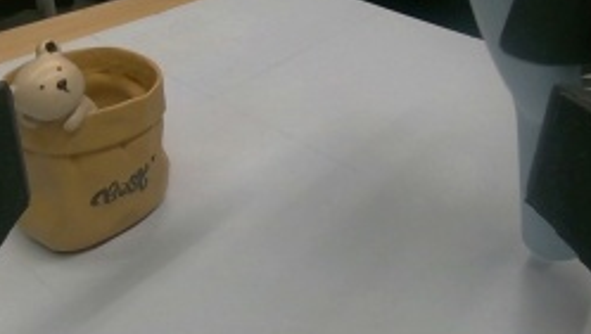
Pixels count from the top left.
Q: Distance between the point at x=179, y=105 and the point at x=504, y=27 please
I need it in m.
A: 0.272 m
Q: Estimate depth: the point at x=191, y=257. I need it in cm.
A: 26.2 cm
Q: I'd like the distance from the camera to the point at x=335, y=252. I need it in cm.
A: 27.8 cm
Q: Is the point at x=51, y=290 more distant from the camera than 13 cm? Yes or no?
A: yes
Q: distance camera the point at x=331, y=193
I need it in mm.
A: 317 mm
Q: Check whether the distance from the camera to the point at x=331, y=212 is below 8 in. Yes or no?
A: no
